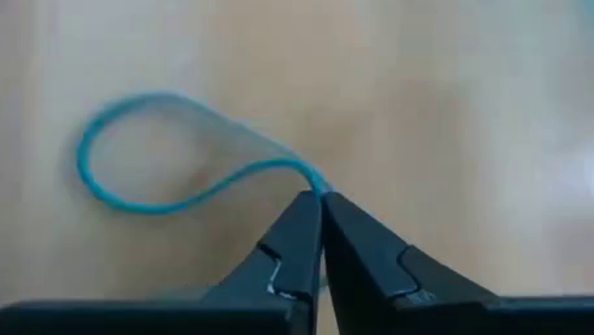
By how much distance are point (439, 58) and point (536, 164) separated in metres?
0.049

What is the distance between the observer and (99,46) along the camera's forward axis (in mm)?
112

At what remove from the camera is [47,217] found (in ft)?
0.336

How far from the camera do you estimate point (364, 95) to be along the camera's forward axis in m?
0.131

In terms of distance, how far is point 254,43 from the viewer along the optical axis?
0.124 metres

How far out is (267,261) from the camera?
0.070 meters

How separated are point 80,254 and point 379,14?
0.112 m

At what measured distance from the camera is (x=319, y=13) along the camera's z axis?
0.131 m

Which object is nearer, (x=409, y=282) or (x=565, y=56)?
(x=409, y=282)

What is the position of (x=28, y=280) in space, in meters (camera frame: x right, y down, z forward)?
(-0.063, 0.027, 0.100)

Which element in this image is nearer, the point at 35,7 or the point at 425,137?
the point at 35,7

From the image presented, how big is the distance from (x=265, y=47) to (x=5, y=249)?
0.277 ft

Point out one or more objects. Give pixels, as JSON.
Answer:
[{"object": "thin blue rubber band", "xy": [156, 158]}]

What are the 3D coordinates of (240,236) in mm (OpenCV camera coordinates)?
(-15, 18, 115)

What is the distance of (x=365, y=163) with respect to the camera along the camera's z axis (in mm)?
127

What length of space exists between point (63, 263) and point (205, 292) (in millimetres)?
35

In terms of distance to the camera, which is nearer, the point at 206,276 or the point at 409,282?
the point at 409,282

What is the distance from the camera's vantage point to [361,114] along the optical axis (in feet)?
0.424
